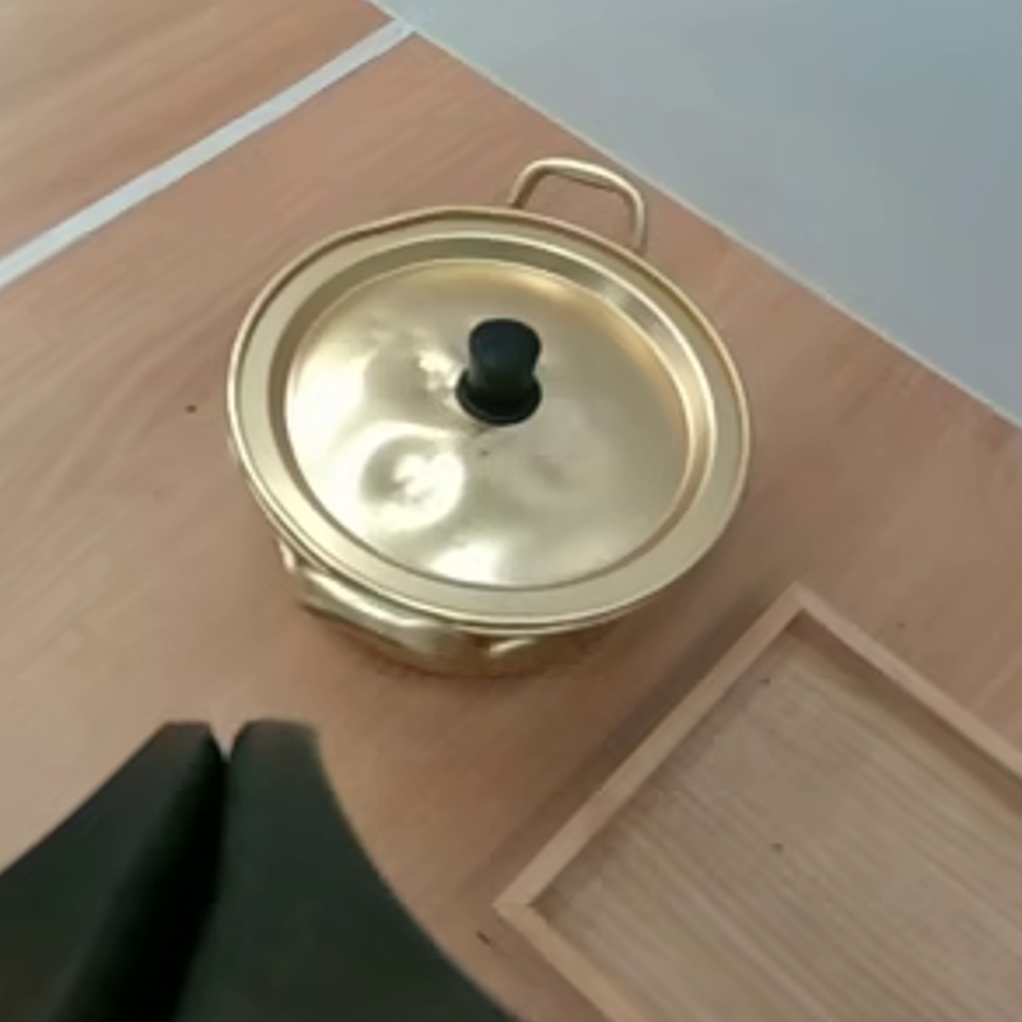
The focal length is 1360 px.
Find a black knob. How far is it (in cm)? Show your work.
Position in the image: (498, 383)
Endpoints: (498, 320), (498, 425)
Span in pixels = 425 - 320 = 105 px
Real span ≈ 3.4 cm
Distance from the camera = focal length * real span / span in pixels = 1360 * 3.4 / 105 = 44.0 cm
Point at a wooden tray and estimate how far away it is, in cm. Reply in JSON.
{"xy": [950, 1009], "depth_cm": 41.0}
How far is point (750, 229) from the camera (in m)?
0.571
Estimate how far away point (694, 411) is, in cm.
45.1
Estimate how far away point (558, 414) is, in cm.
44.3
